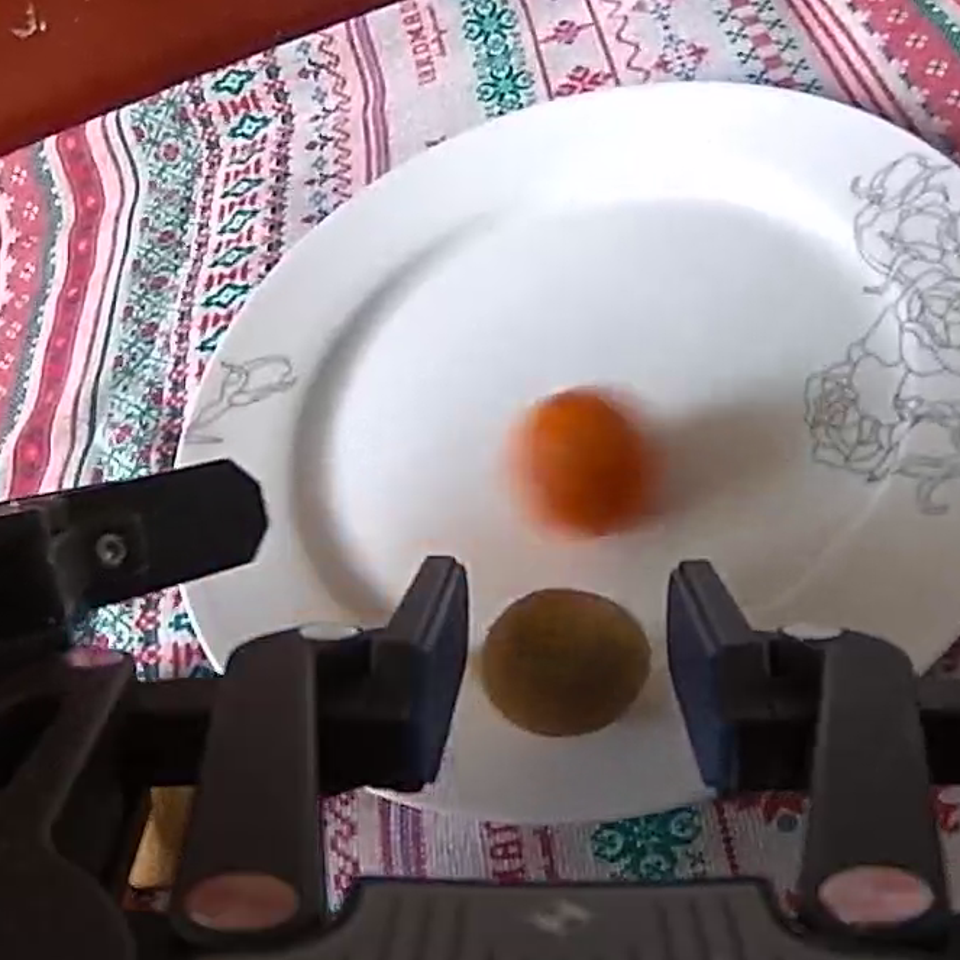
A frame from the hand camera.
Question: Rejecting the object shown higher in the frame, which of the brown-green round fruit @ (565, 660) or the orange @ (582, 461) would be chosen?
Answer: the brown-green round fruit

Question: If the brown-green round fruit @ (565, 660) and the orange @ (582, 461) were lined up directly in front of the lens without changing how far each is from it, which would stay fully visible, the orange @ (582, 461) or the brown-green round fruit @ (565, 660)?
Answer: the brown-green round fruit

